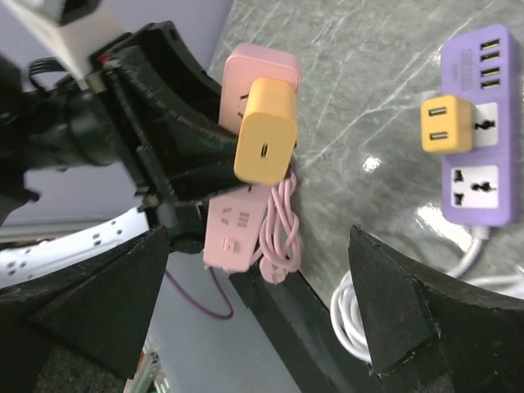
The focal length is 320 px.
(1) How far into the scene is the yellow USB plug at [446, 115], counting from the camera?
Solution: It's roughly 9.1 inches from the lens.
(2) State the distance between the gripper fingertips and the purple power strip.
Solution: Around 9.6 inches to the purple power strip.
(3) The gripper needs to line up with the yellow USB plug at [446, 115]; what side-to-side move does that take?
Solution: 5.3 inches right, approximately.
